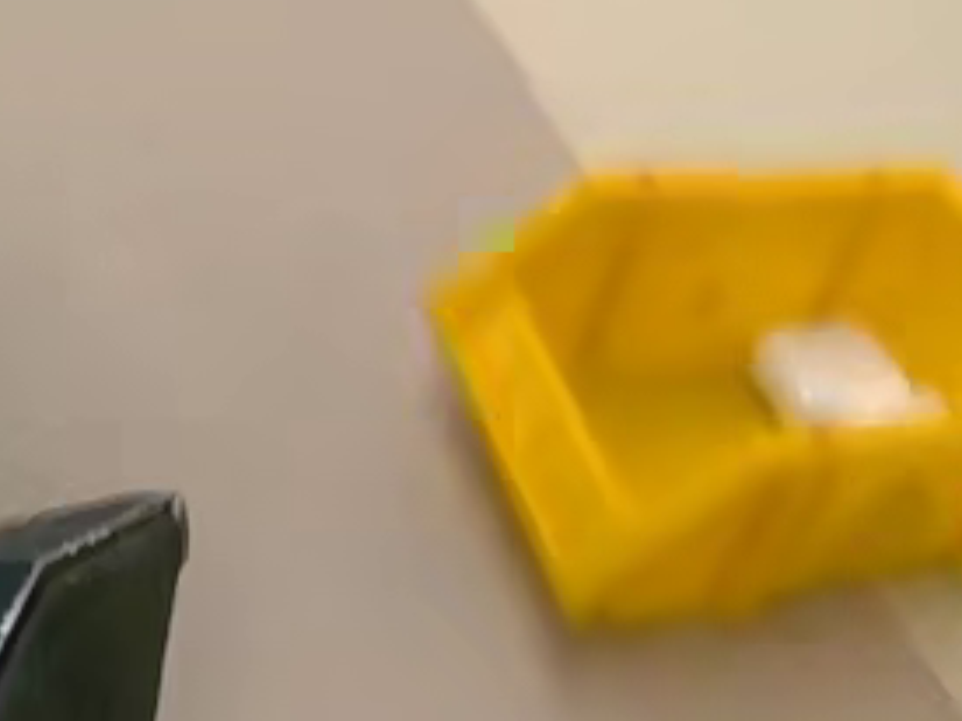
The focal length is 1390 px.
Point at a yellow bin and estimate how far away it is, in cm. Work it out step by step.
Pixel: (603, 334)
Edges: (753, 175), (843, 581)
Apparent size = sqrt((843 - 753)^2 + (581 - 175)^2) = 416 px
True size ≈ 12.3 cm
Depth = focal length * true size / apparent size = 1390 * 12.3 / 416 = 41.1 cm
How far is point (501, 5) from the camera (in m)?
0.589
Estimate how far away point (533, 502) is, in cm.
36.2
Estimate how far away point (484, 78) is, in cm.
53.9
